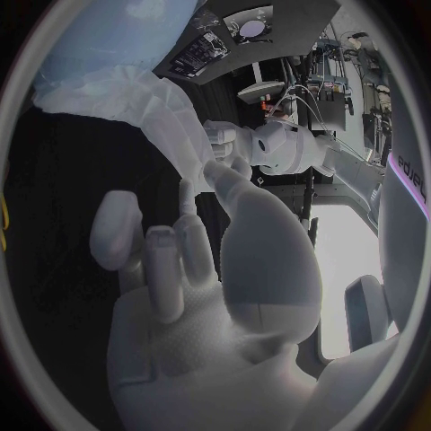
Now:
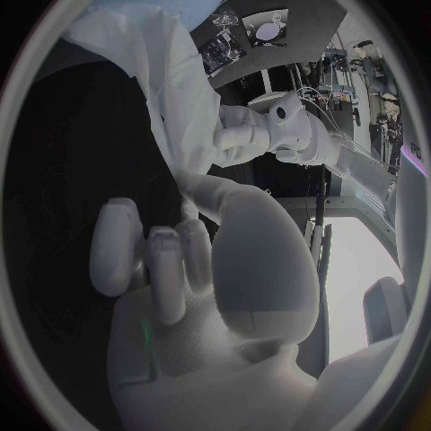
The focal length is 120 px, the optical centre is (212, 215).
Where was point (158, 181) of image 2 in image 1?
[149, 182]
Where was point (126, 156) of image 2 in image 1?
[116, 162]
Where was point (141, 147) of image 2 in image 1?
[130, 150]
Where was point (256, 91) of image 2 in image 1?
[246, 80]
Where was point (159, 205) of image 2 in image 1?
[151, 204]
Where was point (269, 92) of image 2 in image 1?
[259, 81]
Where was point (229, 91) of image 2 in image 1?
[219, 81]
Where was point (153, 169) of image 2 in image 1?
[144, 170]
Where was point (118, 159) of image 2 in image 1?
[108, 165]
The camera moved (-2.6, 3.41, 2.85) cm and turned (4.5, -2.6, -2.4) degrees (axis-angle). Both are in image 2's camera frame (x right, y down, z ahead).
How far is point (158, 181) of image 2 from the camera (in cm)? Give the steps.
Same point in image 1: (149, 182)
Lens distortion: too large to triangulate
Estimated depth ≈ 63.8 cm
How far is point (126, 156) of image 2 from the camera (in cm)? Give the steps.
Same point in image 1: (116, 162)
Lens distortion: too large to triangulate
Estimated depth ≈ 46.0 cm
